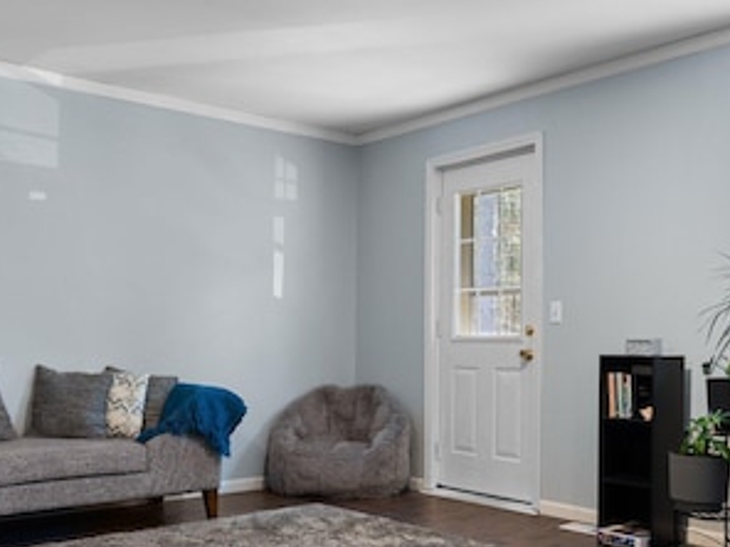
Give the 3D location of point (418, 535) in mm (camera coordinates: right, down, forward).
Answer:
(263, 1294, 4254)

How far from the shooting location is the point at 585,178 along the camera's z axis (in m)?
4.87

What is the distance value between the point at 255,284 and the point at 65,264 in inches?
49.3

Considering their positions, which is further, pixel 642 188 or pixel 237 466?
pixel 237 466

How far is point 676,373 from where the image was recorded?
4.24 m

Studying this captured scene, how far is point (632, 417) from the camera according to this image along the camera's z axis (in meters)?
4.32

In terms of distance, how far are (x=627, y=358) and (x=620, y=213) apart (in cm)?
81

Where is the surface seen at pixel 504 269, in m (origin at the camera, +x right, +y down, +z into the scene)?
(0.86, -0.01, 5.44)

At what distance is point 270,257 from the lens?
6.03m

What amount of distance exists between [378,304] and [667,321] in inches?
92.4

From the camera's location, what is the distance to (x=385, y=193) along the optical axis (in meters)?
6.28

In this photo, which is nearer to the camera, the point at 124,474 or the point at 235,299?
the point at 124,474

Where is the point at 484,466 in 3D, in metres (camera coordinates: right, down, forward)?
(0.75, 1.21, 5.42)

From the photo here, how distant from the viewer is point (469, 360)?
560 cm

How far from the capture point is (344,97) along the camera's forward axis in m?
5.54

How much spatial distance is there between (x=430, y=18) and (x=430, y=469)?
2891 mm

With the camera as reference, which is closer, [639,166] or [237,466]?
[639,166]

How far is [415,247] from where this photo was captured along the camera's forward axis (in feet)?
19.6

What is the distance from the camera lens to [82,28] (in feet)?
14.6

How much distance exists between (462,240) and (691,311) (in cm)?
181

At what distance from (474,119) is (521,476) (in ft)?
7.29
